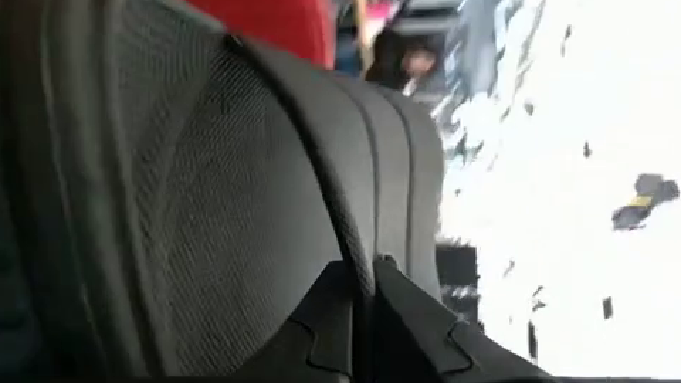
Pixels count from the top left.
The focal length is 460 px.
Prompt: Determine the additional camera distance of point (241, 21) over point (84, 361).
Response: ~409 mm

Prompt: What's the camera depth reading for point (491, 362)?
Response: ~61 mm

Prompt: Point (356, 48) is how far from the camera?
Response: ~1948 mm

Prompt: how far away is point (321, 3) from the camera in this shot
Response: ~488 mm

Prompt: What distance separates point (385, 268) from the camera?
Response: ~100 mm

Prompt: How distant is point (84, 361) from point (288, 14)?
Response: ~454 mm

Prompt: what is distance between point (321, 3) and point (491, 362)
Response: ~482 mm

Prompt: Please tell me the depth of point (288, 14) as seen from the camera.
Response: ~485 mm

